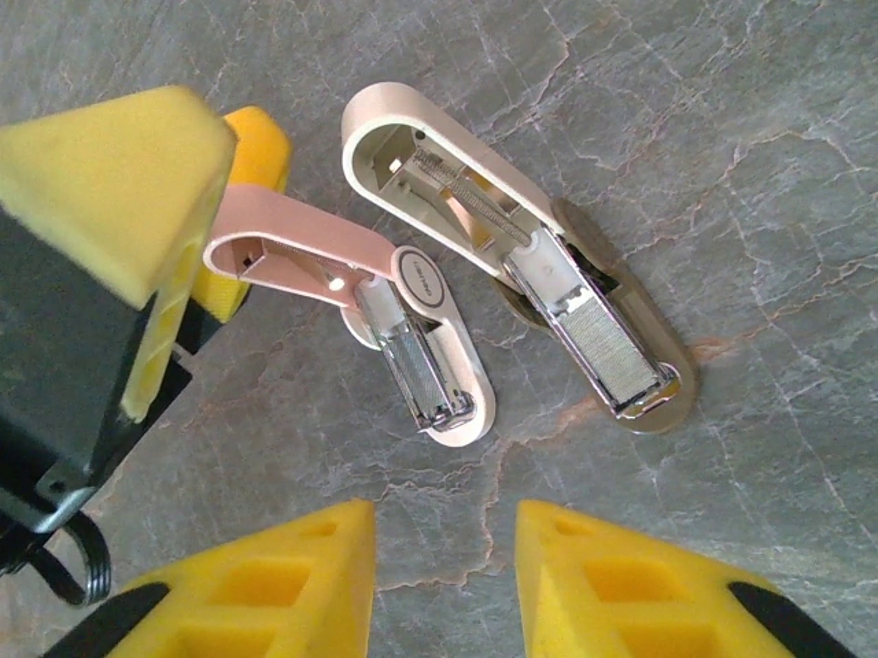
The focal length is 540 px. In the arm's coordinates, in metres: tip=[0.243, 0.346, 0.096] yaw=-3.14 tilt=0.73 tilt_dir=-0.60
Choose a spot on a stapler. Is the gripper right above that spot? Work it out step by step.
Stapler: at (442, 373)
Going straight down, the gripper lands at: (605, 431)
Offset right in the picture ≈ -0.050 m
Offset up in the picture ≈ 0.014 m
Picture right, in the arm's axes = (cos(yaw), sin(yaw)) = (cos(-3.14), sin(-3.14)) = (-1.000, -0.002)
Picture up, in the arm's axes = (-sin(yaw), cos(yaw)) = (0.002, -1.000)
Move = offset right × picture right + offset up × picture up = -0.050 × (-1.000, -0.002) + 0.014 × (0.002, -1.000) = (0.050, -0.014) m
Target = tip + move = (0.243, 0.346) + (0.050, -0.014) = (0.293, 0.332) m
Distance to move = √(0.050² + (-0.014)²) = 0.052 m
Lined up (within 0.02 m)? 0.052 ≥ 0.02, so no
